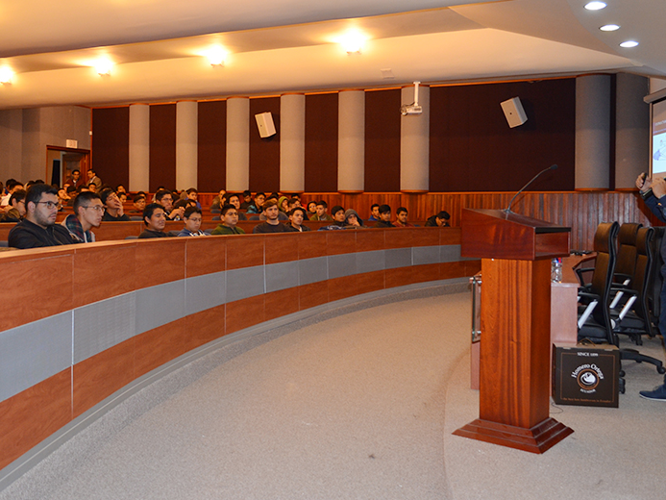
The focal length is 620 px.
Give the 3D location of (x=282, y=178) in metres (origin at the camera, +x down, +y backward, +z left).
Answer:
(-1.63, -14.04, 1.17)

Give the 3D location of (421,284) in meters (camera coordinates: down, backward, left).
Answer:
(0.51, -9.24, -1.32)

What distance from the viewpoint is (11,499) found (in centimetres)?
228

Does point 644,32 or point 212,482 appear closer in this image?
point 212,482

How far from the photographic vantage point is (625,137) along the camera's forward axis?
11527 millimetres

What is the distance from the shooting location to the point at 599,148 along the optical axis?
1177 cm

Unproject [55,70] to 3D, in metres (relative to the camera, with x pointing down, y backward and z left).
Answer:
(-3.67, -12.46, 5.68)

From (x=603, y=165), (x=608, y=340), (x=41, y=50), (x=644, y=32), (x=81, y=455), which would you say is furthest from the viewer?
(x=603, y=165)

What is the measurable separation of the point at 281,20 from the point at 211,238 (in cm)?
380

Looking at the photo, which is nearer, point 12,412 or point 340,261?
point 12,412

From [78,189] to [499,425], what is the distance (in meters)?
10.6

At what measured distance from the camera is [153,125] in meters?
15.6

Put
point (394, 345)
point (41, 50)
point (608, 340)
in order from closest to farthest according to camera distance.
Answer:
1. point (608, 340)
2. point (394, 345)
3. point (41, 50)

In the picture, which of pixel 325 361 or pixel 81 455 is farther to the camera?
pixel 325 361

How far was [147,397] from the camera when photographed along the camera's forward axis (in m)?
3.60

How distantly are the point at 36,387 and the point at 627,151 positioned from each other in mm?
11423

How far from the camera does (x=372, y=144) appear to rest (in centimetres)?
1397

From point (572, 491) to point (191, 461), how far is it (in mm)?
1631

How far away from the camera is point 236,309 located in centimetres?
514

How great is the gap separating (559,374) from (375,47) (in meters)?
7.69

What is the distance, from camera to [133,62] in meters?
11.7

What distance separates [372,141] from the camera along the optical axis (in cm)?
1397

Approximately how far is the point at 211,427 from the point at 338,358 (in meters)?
1.80
